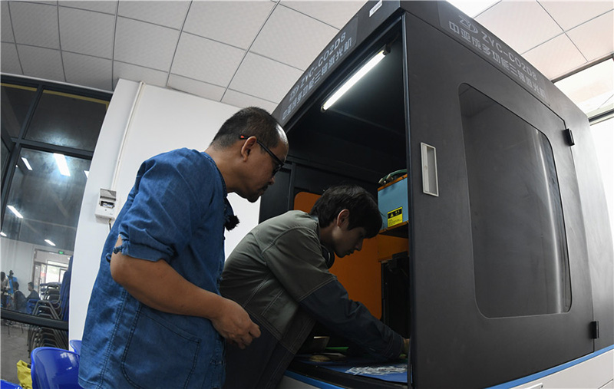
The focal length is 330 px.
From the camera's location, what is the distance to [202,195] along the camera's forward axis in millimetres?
871

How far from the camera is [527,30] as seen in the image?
10.6 ft

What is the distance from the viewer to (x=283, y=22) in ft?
11.1

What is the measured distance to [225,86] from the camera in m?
4.32

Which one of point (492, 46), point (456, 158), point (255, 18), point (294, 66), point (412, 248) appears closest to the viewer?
point (412, 248)

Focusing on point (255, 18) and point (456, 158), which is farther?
point (255, 18)

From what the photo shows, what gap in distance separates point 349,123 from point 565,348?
1.30 meters

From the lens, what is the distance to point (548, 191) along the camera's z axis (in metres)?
1.30

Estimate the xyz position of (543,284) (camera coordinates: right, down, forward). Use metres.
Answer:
(0.83, 0.31, 1.16)

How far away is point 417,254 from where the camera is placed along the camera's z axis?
801 mm

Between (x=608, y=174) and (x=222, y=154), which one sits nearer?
(x=222, y=154)

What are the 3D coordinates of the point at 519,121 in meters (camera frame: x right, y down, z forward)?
(0.80, -0.27, 1.25)

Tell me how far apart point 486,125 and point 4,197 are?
524cm

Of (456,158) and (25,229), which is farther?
(25,229)

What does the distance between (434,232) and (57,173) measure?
5.04m

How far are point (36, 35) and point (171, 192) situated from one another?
4.49 metres

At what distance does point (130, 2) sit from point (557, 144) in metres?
3.78

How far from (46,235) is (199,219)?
4424 millimetres

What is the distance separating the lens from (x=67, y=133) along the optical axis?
4434 millimetres

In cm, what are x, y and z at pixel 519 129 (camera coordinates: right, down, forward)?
(80, -25, 125)

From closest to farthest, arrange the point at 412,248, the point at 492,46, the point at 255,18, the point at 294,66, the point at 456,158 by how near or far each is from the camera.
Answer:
1. the point at 412,248
2. the point at 456,158
3. the point at 492,46
4. the point at 255,18
5. the point at 294,66

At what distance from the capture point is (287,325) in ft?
3.92

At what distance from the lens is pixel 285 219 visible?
132 cm
